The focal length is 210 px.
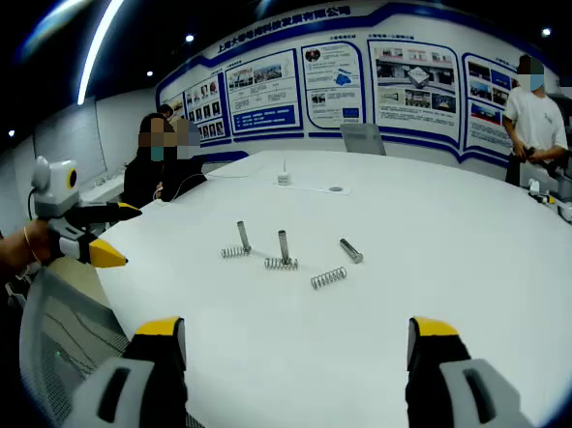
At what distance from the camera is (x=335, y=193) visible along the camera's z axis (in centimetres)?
55.9

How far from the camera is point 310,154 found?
3.631 feet

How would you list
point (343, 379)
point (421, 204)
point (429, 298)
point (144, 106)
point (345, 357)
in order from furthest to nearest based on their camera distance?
point (144, 106) > point (421, 204) > point (429, 298) > point (345, 357) > point (343, 379)

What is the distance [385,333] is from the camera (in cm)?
18.4

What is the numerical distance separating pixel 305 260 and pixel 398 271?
152 mm

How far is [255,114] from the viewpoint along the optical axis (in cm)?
256.4

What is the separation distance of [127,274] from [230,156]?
309.7 centimetres

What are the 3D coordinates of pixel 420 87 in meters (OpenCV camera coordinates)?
(1.303, -1.299, 1.400)

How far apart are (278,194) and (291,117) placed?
2.08 m

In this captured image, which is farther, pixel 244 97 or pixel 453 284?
pixel 244 97

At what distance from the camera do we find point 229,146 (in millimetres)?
3077

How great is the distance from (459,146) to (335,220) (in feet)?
6.86

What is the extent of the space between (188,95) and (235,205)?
11.945ft

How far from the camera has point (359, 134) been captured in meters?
1.42

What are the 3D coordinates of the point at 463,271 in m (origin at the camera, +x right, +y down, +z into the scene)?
(0.294, 0.091, 0.233)

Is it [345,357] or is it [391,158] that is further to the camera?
[391,158]

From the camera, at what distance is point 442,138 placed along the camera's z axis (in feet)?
5.00

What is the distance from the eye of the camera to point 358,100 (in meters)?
1.83

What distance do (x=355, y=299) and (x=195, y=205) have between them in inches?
21.83

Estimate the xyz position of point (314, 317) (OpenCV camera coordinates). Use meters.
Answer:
(0.033, 0.127, 0.226)

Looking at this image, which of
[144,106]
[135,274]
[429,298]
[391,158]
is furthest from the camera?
[144,106]

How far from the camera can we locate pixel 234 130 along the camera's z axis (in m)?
2.87

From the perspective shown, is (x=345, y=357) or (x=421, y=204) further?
(x=421, y=204)
